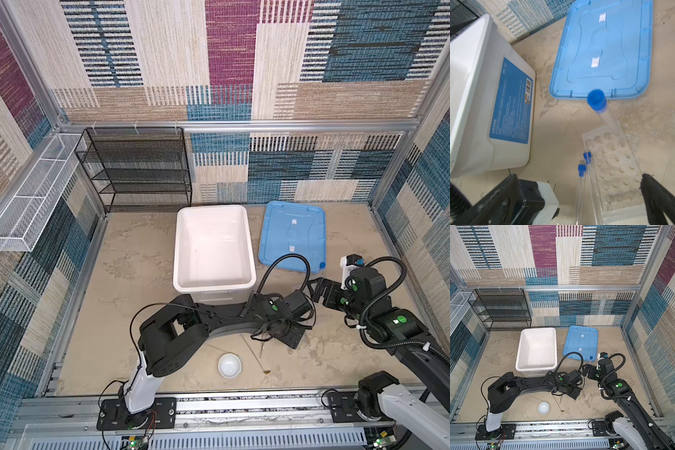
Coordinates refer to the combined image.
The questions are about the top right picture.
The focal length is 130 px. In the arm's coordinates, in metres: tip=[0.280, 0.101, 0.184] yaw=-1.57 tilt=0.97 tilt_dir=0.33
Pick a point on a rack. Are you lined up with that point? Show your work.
Rack: pixel (613, 171)
Going straight down, the gripper lands at: (617, 176)
Error right in the picture ~ -0.005 m
Error up in the picture ~ 0.009 m
Picture right, in the arm's axes = (cos(yaw), sin(yaw)) = (cos(-1.57), sin(-1.57)) = (0.001, -1.000)
Picture up, in the arm's axes = (-sin(yaw), cos(yaw)) = (1.000, 0.001)
Move = error right * picture right + error up * picture up = -0.005 * (0.001, -1.000) + 0.009 * (1.000, 0.001) = (0.009, 0.005) m
New position = tip + move = (0.280, 0.101) + (0.009, 0.005) = (0.289, 0.106) m
Distance to move = sqrt(0.009**2 + 0.005**2) = 0.010 m
Lined up (within 0.02 m)? 0.010 < 0.02, so yes
